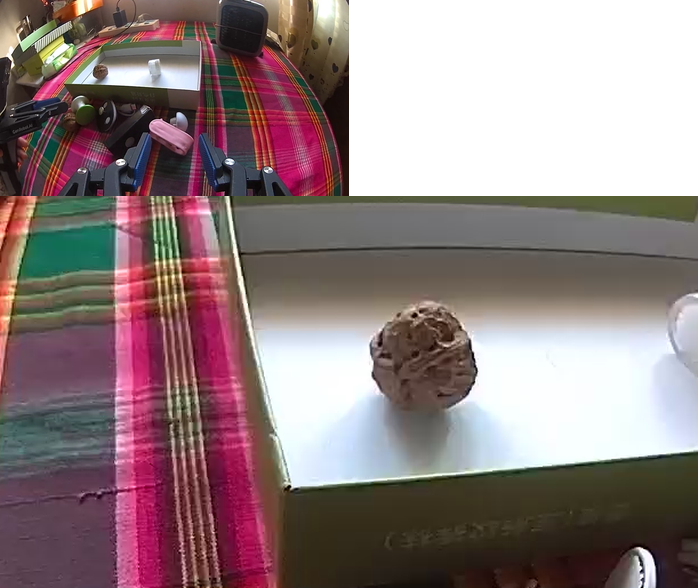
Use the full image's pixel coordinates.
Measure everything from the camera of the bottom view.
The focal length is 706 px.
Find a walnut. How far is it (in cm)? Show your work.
Pixel: (423, 352)
Opposite edges: (395, 314), (451, 408)
Apparent size = sqrt((451 - 395)**2 + (408 - 314)**2) = 109 px
Actual size ~ 2.9 cm
Distance = focal length * actual size / apparent size = 706 * 2.9 / 109 = 18.8 cm
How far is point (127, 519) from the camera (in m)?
0.16
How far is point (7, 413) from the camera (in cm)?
18.1
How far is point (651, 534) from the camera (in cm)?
17.3
